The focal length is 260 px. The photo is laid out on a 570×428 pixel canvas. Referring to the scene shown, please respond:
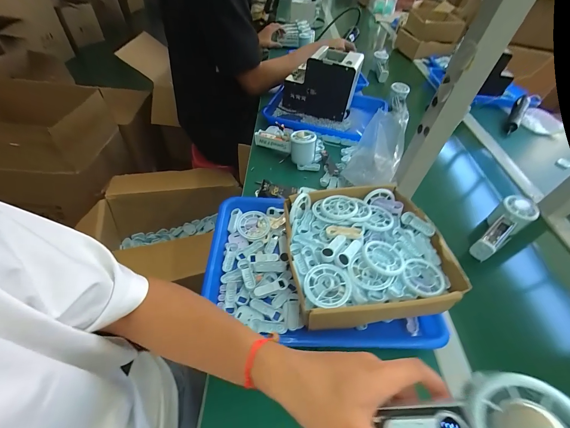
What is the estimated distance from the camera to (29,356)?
181 mm

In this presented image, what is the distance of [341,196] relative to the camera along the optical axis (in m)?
0.425

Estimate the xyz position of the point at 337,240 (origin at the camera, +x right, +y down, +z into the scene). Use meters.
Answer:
(0.074, 0.038, 0.369)

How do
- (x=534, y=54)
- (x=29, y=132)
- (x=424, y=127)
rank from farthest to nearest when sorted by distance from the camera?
(x=534, y=54), (x=29, y=132), (x=424, y=127)

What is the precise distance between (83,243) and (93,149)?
2.733ft

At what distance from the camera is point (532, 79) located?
44.88 inches

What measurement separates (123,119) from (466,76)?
4.292 feet

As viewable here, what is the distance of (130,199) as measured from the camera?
29.74 inches

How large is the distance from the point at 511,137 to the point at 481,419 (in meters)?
0.899

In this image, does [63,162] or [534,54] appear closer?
[63,162]

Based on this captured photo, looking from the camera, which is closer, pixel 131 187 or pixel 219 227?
pixel 219 227

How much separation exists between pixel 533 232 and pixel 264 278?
2.089ft

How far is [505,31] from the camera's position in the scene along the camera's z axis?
0.314 metres

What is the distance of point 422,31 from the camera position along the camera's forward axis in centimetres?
109.0

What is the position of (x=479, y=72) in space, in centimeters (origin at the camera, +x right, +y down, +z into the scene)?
(25.3, -18.5, 34.0)

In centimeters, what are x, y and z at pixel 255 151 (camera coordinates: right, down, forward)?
(-7.4, -15.6, 64.8)

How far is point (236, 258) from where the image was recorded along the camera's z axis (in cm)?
41.9

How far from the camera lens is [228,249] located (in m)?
0.427

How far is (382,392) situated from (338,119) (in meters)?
0.670

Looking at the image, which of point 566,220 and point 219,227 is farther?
point 566,220

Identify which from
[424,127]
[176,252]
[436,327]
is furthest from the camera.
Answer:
[176,252]

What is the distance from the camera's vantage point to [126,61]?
1.094 metres

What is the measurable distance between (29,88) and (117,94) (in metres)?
0.355
